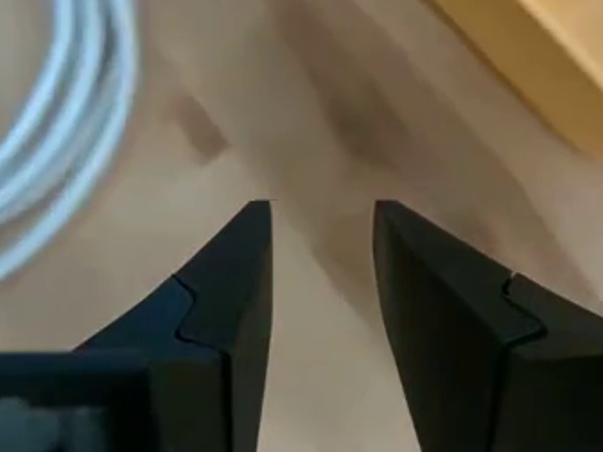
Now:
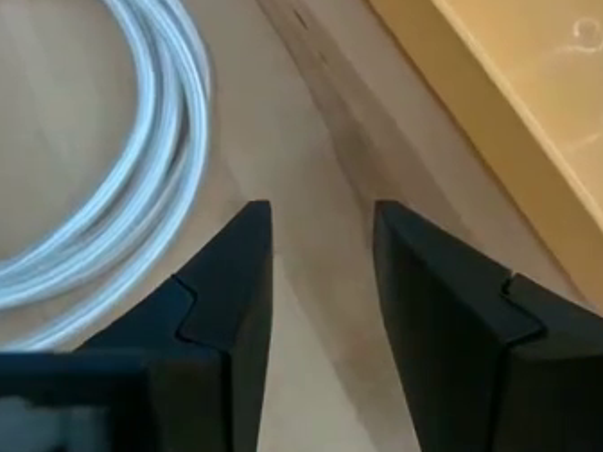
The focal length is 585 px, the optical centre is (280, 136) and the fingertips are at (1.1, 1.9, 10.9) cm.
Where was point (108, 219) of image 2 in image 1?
[42, 138]
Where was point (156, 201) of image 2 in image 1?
[90, 112]
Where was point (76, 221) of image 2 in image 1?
[7, 146]
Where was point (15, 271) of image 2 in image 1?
out of view
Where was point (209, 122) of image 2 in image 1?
[137, 21]
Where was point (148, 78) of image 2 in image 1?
out of view
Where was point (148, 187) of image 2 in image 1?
[78, 99]
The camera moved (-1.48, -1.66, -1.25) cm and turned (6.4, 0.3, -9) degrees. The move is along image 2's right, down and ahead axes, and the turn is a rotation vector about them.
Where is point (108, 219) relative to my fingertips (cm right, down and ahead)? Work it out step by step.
Match in image 1: (42, 138)
Lens distortion: small
With the camera's turn undone = (42, 138) rotated by (-6.4, -0.3, 9) degrees = (35, 166)
Shift in x = 35 - 108 = -73 px
Pixels from centre = 35 - 280 = -245 px
Depth = (focal length × move right - pixels from centre × move ahead) / shift = (585 × (-1.48) - (-245) × (-1.25)) / (-73) = (-865.8 - 306.25) / (-73) = -1172.05 / (-73) = 16.1 cm
Right of the camera = (x - centre x) × depth / focal length = (108 - 280) × 16.1 / 585 = -4.7 cm
Down from the camera = (y - centre y) × depth / focal length = (219 - 136) × 16.1 / 585 = 2.3 cm
From the fingertips = (right, down, depth) - fingertips = (-4.7, 2.3, 16.1) - (1.1, 1.9, 10.9) = (-5.8, 0.4, 5.2) cm
Between the fingers? no
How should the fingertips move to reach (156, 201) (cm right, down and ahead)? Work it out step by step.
Match in image 1: (90, 112)
Lens distortion: small
With the camera's turn undone = (90, 112) rotated by (-6.4, -0.3, 9) degrees = (88, 147)
Shift in x = 88 - 156 = -68 px
Pixels from centre = 88 - 280 = -192 px
Depth = (focal length × move right - pixels from centre × move ahead) / shift = (585 × (-1.48) - (-192) × (-1.25)) / (-68) = (-865.8 - 240) / (-68) = -1105.8 / (-68) = 16.3 cm
Right of the camera = (x - centre x) × depth / focal length = (156 - 280) × 16.3 / 585 = -3.5 cm
Down from the camera = (y - centre y) × depth / focal length = (201 - 136) × 16.3 / 585 = 1.8 cm
From the fingertips = (right, down, depth) - fingertips = (-3.5, 1.8, 16.3) - (1.1, 1.9, 10.9) = (-4.6, -0.1, 5.4) cm
Between the fingers? no
